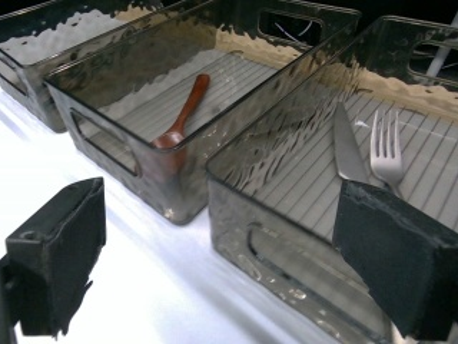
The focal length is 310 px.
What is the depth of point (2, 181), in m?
0.285
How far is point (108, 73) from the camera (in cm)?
30.3
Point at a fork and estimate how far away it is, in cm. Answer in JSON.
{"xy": [385, 151], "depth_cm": 26.6}
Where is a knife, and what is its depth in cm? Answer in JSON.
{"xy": [348, 156], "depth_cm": 26.4}
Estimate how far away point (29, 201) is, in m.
0.264
